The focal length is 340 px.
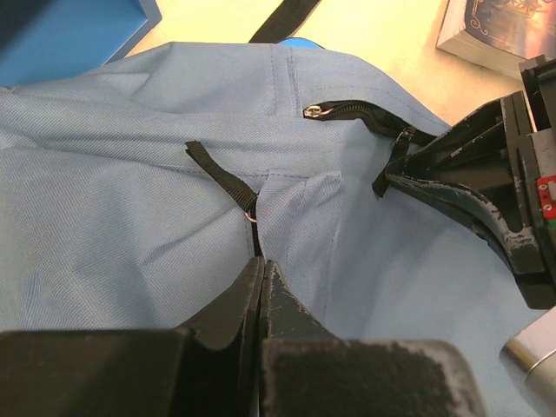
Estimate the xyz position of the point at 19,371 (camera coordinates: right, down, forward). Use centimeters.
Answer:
(-2.5, 1.5, 3.1)

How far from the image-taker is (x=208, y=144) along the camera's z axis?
182mm

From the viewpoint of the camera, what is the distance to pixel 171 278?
164 millimetres

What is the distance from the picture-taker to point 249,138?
0.183 meters

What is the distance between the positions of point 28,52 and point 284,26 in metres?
0.192

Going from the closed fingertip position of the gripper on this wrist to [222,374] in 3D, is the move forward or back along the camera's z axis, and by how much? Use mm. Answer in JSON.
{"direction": "back", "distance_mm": 101}

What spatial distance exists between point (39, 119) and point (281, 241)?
0.137 metres

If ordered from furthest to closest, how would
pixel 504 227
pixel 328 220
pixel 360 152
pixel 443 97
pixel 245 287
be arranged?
pixel 443 97, pixel 360 152, pixel 328 220, pixel 504 227, pixel 245 287

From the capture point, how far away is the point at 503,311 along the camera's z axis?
0.228 metres

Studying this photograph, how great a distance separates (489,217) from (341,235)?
0.074 m

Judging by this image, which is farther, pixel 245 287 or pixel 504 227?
pixel 504 227

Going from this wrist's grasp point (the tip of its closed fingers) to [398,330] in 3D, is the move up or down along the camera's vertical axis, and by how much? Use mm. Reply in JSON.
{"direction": "down", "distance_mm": 53}

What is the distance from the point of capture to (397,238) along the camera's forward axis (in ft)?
0.736

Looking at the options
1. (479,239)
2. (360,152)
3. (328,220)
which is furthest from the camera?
(479,239)

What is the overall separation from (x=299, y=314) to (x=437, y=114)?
266 millimetres

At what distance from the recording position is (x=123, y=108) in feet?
0.592

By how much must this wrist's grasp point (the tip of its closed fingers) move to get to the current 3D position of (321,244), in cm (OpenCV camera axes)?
(2.8, -0.7, 3.0)

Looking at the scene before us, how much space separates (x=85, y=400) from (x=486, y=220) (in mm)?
158

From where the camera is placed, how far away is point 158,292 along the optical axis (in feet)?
0.535

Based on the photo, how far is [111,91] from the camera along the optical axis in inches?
7.57

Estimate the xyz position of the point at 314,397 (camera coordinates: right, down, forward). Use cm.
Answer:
(0.3, 1.7, 3.0)

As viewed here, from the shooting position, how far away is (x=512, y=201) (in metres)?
0.141

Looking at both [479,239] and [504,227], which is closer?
[504,227]

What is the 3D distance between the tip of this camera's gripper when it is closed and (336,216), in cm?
5.4

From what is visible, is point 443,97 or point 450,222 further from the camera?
point 443,97

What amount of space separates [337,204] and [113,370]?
15.6 cm

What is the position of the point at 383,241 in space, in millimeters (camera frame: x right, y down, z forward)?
(65, 20, 219)
